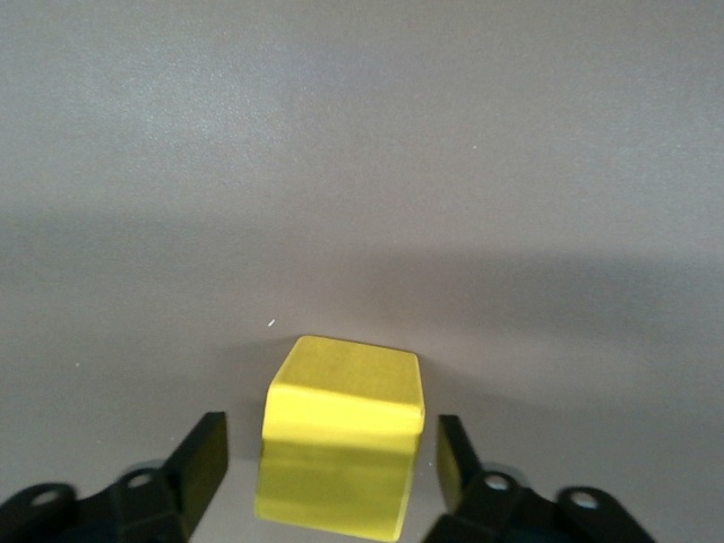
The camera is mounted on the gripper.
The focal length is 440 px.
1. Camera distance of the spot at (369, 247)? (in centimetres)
17.2
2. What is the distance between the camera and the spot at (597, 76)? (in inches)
6.1
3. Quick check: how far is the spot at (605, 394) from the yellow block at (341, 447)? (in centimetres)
11.3
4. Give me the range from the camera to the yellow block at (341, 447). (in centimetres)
13.4
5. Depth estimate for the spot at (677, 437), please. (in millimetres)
178
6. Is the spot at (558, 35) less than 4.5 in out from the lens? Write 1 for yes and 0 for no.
0
